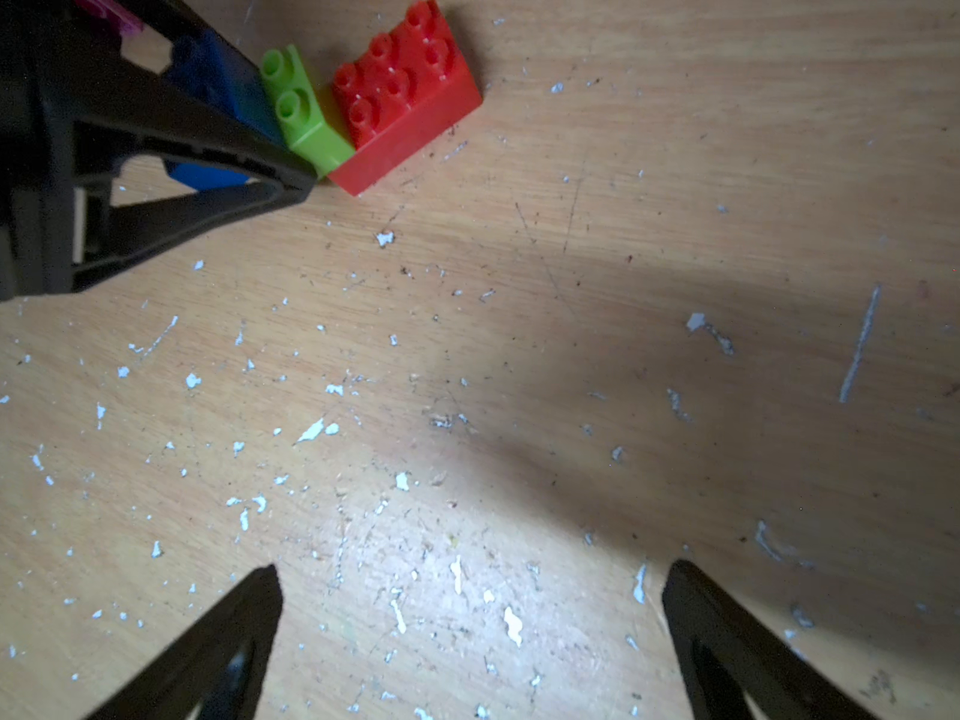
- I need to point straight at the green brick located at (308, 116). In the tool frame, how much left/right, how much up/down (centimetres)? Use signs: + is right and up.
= (-5.3, 9.5)
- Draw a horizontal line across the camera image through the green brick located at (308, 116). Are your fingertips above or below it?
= below
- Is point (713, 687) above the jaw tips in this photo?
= no
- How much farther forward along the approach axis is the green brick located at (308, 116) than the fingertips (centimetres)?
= 9.3
